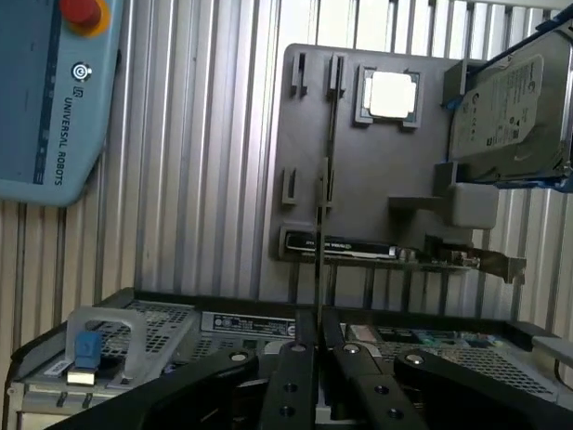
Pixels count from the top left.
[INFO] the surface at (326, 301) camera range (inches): 15
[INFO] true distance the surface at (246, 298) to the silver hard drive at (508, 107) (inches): 11
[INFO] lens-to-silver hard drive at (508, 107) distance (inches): 11
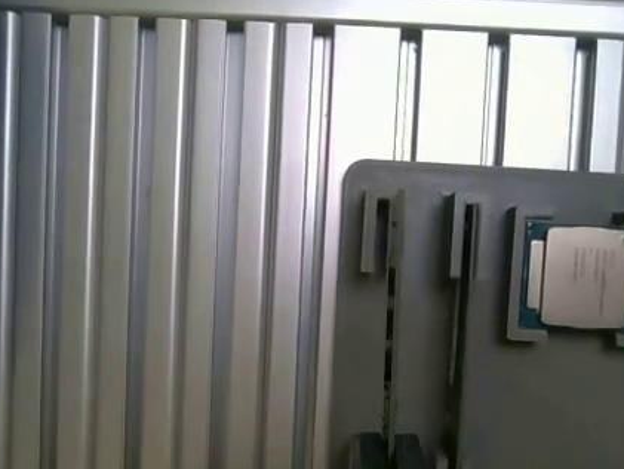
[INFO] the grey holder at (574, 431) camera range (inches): 10
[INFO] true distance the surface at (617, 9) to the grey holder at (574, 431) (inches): 8
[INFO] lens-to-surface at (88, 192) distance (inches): 11
